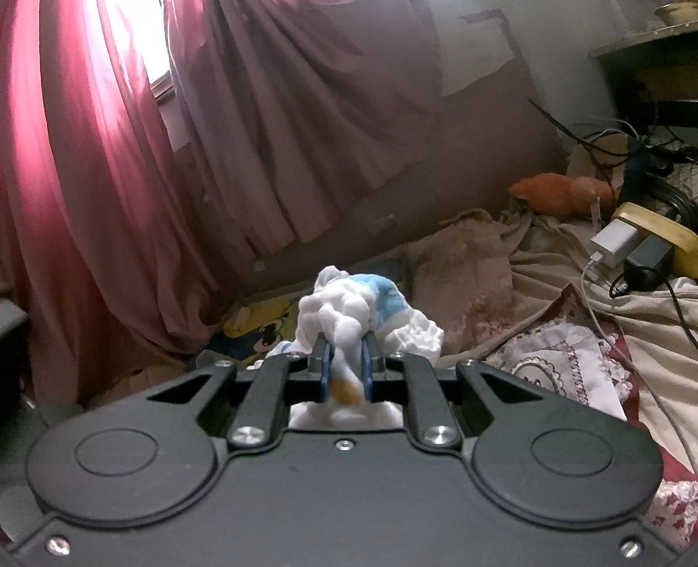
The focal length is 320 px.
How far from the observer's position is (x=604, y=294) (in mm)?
290

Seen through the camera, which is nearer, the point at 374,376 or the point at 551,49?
the point at 374,376

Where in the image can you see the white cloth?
[349, 314]

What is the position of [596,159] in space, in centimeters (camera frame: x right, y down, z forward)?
(50.7, -28.3, 50.5)

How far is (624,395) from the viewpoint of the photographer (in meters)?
0.20

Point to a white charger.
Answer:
(613, 242)

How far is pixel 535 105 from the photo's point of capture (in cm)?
49.7

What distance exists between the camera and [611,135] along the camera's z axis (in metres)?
0.48

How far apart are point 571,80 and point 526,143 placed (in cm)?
21.2

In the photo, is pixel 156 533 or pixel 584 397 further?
pixel 584 397

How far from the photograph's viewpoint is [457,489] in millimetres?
47

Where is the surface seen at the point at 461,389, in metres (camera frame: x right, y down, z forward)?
(0.030, 0.027, 0.086)

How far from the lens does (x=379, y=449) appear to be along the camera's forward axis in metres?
0.06

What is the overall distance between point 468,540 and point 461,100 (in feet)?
2.09

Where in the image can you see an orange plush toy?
[562, 195]

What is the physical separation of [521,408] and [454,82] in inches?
24.17

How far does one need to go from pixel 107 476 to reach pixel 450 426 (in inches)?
2.84

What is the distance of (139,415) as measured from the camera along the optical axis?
0.06 m

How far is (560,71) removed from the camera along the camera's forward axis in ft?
1.51

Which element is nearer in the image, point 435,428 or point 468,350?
point 435,428
